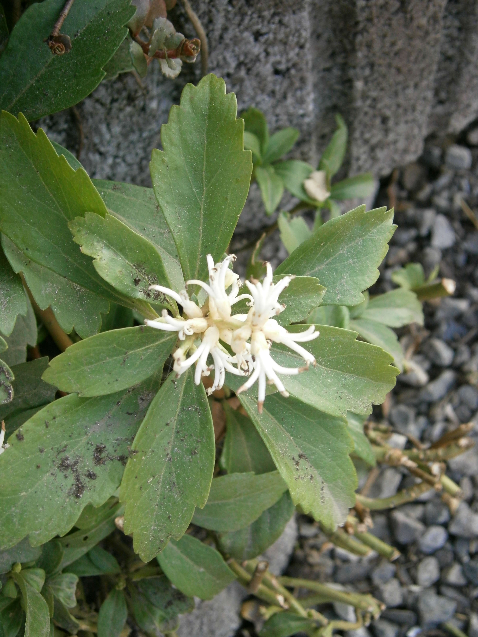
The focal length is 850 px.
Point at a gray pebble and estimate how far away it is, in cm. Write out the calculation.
Location: (434, 609)
Edges: (418, 611), (456, 606)
Apparent size = √((456 − 418)² + (611 − 606)²) = 38 px
Real size ≈ 1.3 cm
Depth = focal length × real size / apparent size = 850 × 1.3 / 38 = 29.1 cm
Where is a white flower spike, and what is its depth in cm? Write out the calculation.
Location: (234, 330)
Edges: (151, 287), (314, 364)
Apparent size = √((314 − 151)² + (364 − 287)²) = 180 px
Real size ≈ 3.7 cm
Depth = focal length × real size / apparent size = 850 × 3.7 / 180 = 17.5 cm
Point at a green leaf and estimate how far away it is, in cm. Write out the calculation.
Location: (202, 173)
Edges: (196, 276), (206, 76)
Apparent size = √((206 − 196)² + (276 − 76)²) = 200 px
Real size ≈ 4.5 cm
Depth = focal length × real size / apparent size = 850 × 4.5 / 200 = 19.1 cm
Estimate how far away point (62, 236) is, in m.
0.19
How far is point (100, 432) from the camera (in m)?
0.19
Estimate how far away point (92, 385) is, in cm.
18.1
